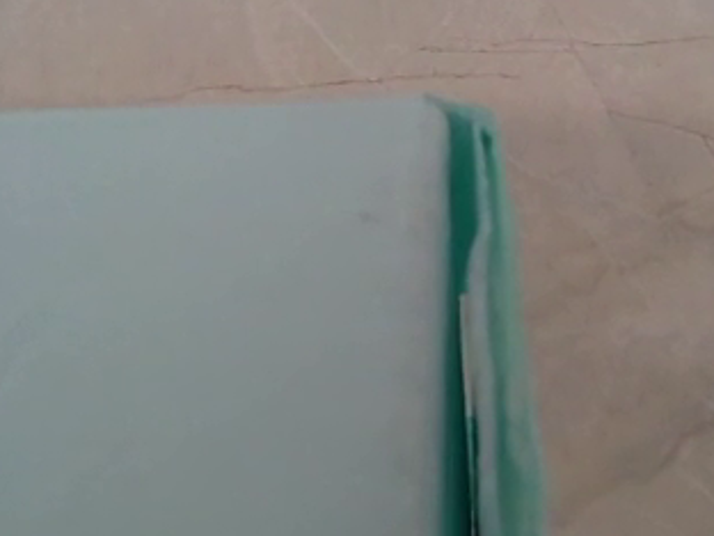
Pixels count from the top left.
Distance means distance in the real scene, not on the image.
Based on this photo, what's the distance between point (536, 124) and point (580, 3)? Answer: Somewhere around 0.029 meters.
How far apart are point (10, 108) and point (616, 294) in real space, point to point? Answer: About 0.130 meters apart.
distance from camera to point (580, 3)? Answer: Looks like 0.177 meters.
